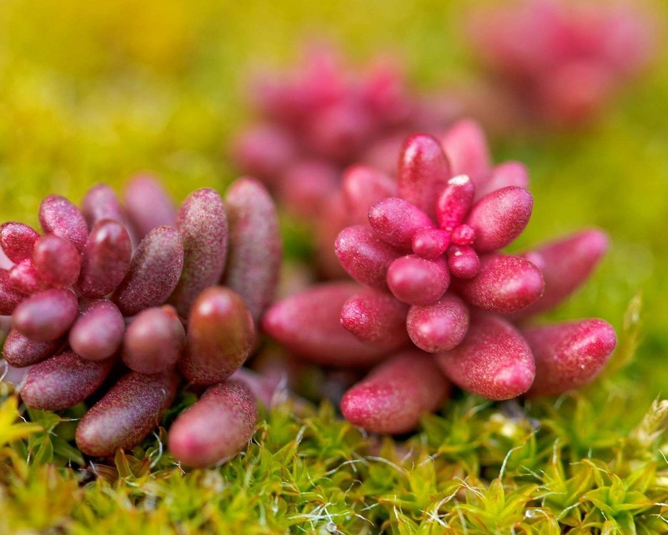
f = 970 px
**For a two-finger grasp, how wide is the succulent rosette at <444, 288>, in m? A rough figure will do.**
0.03m

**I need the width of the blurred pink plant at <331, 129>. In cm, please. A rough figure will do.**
2cm

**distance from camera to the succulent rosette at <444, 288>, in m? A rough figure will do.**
0.07m

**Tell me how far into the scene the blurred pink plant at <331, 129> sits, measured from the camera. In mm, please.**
94mm

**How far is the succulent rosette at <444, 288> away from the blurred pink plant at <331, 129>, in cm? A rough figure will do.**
3cm

